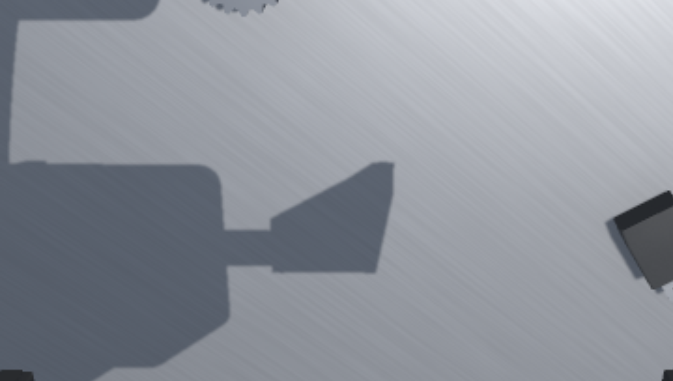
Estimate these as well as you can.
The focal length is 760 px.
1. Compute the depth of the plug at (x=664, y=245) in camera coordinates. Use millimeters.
234 millimeters
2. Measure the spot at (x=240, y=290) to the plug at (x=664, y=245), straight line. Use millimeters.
136 millimeters
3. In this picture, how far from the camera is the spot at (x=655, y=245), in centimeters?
23.4 centimeters
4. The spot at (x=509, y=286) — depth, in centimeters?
25.4 centimeters
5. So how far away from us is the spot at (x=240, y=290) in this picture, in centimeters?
25.8 centimeters
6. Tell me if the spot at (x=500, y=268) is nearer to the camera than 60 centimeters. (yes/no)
yes
